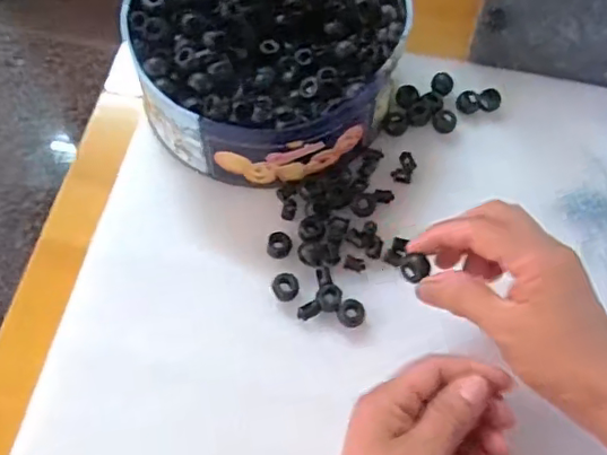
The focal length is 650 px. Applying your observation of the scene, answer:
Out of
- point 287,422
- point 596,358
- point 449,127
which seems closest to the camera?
point 596,358

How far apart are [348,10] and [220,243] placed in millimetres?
199

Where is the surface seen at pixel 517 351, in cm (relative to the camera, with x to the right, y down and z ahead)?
(11.0, 6.4, 34.0)

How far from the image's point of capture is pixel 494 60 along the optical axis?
1.658 ft

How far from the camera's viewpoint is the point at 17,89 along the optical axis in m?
1.353

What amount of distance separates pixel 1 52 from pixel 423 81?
1.168 meters

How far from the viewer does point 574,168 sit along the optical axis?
1.553 feet

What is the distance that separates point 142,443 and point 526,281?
0.233 meters

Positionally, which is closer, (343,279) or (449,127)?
(343,279)

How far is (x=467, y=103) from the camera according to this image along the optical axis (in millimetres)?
484

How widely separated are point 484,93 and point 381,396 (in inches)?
10.09

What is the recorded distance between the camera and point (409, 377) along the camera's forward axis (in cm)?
34.9

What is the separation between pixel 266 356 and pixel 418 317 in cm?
9.8

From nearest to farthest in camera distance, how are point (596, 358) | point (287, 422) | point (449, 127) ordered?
1. point (596, 358)
2. point (287, 422)
3. point (449, 127)

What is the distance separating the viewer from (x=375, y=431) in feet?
1.083

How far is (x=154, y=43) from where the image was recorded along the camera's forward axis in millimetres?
423

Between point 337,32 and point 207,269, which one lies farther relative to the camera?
point 337,32

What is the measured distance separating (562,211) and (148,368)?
0.297 meters

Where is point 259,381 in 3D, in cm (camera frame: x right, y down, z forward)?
(-2.7, 9.4, 40.3)

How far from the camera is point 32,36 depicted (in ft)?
4.576

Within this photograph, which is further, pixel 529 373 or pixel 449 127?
pixel 449 127

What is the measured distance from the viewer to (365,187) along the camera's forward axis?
453mm

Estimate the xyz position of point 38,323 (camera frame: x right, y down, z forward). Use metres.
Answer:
(-0.170, 0.062, 0.417)
